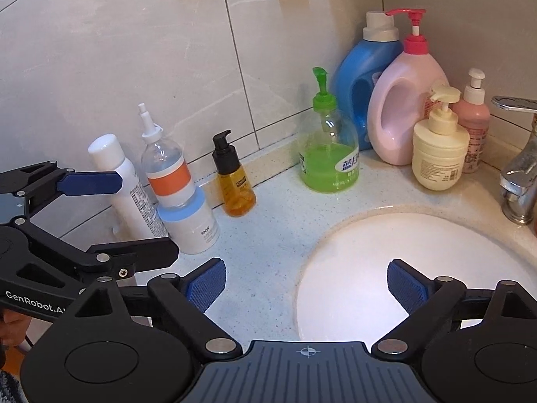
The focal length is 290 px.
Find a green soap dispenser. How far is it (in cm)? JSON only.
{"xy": [326, 137], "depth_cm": 36.9}
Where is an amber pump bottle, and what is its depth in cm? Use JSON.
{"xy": [239, 198], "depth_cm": 37.9}
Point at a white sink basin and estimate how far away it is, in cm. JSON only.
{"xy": [345, 301], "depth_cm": 30.8}
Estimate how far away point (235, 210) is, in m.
0.386
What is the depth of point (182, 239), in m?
0.330
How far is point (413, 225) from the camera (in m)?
0.383
